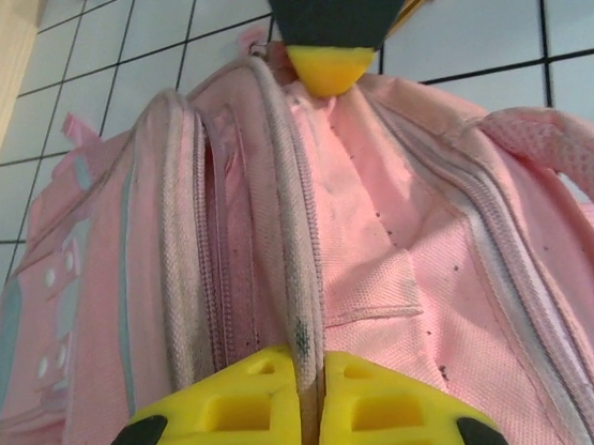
Calculate the distance from the backpack @ (382, 228) to point (417, 65).
A. 13.0 inches
B. 24.5 inches
C. 7.0 inches

C

What's the camera's distance to point (544, 297)?
A. 2.6 inches
B. 1.3 inches
C. 5.1 inches

C

What's the camera depth reading for the backpack @ (382, 228)?
A. 17.0 inches
B. 6.1 inches
C. 28.2 inches
D. 10.2 inches

B

Give the depth of point (515, 66) relative to the camera.
A. 15.0 inches
B. 22.5 inches
C. 10.0 inches
D. 33.7 inches

C

From where this photo was taken, how far away is point (417, 65)?
A. 6.5 inches
B. 11.2 inches

B

